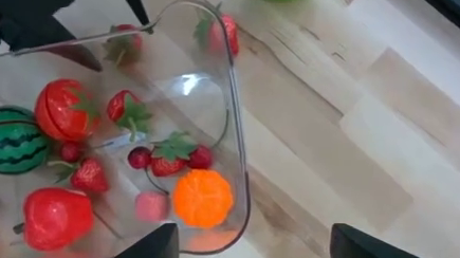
Operator: Which side edge, left or right, would the tomato at [63, 105] leave the frame through if it took the longest horizontal path out?
Robot: right
Operator: Suppose a half-photo thumbnail must include the striped watermelon. Which half, right or left, should it show?
Robot: left
Operator: Would the striped watermelon be right of centre in a horizontally flipped copy of this image?
Robot: yes
